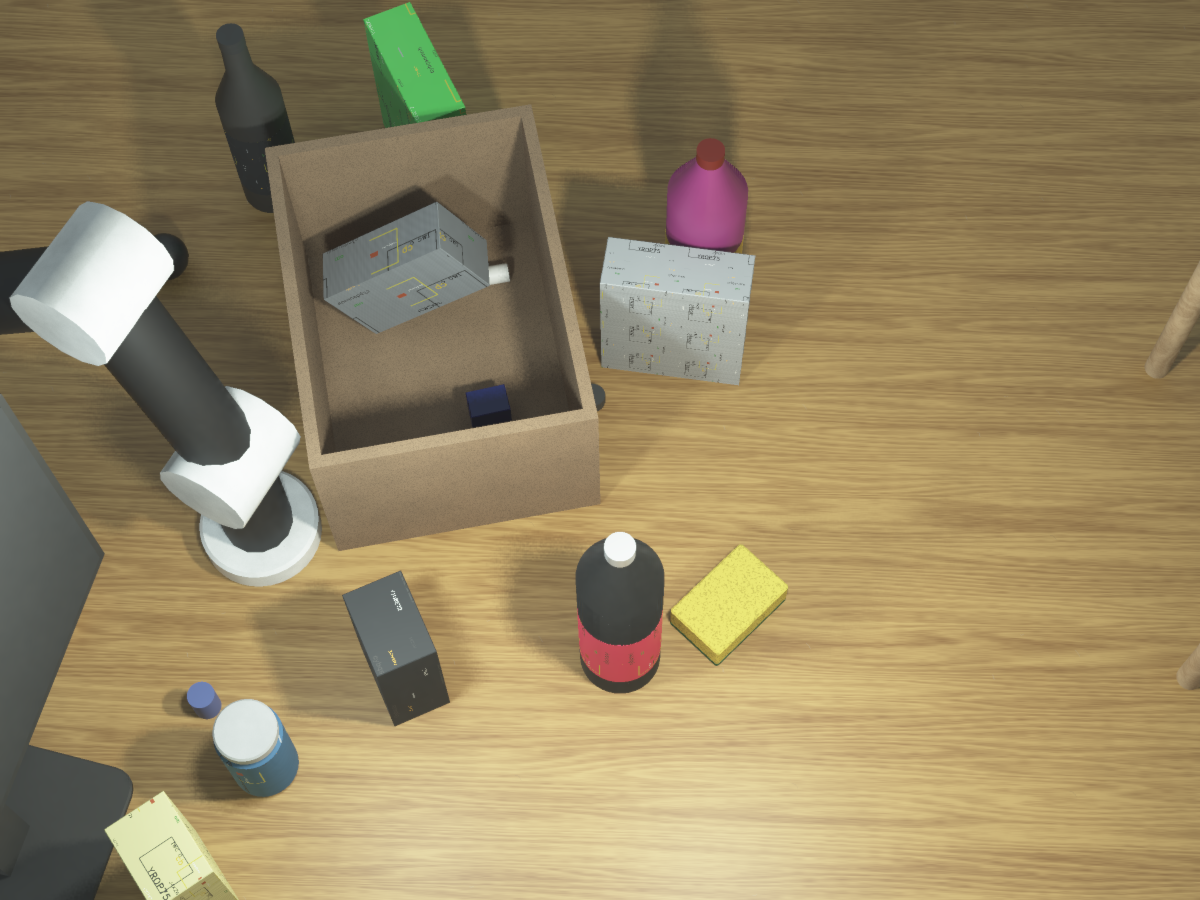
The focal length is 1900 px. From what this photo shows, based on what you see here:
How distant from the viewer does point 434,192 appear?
2.222m

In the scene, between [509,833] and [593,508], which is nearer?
[509,833]

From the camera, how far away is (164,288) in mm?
2283

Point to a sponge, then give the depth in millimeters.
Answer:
[728,604], 2059 millimeters

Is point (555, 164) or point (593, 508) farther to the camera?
point (555, 164)

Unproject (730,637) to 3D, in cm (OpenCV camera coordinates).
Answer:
(14.0, 20.2, 204.3)

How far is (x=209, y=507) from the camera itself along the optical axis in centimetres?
195.1

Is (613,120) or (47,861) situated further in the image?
(613,120)

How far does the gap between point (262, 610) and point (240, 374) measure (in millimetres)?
299

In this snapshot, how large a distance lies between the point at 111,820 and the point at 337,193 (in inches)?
29.20

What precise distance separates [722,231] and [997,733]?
61.6 cm

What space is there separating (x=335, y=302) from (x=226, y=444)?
337 millimetres

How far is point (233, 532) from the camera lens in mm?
2054

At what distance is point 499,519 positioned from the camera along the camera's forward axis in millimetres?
2140

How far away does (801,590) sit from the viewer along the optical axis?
6.916 feet

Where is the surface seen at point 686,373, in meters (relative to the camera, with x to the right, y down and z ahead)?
(0.101, -0.089, 2.211)

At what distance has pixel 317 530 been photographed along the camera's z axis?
2.113 metres

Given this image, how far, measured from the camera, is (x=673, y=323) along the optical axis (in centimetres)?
210.9

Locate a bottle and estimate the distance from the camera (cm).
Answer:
[620, 613], 184.4 cm
